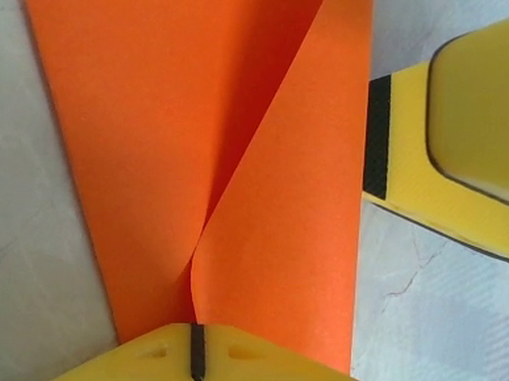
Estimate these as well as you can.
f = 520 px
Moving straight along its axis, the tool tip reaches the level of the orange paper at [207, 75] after 17 millimetres.
